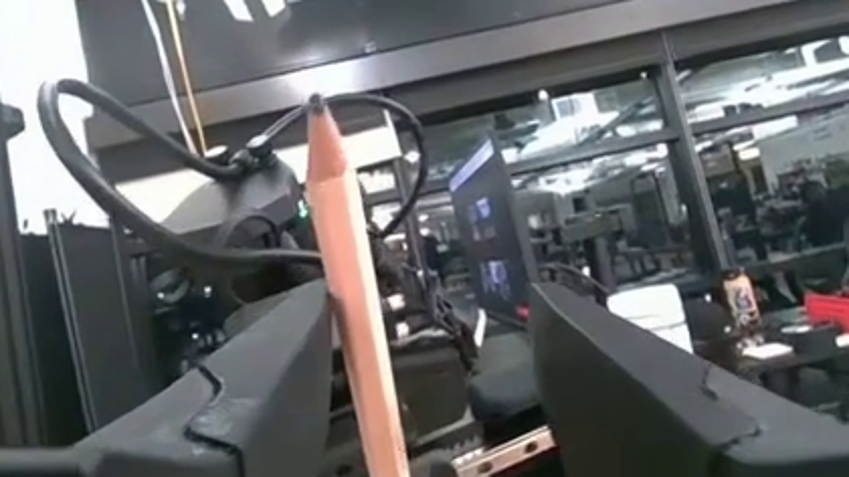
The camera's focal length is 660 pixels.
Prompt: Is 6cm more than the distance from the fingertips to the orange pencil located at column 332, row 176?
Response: Yes.

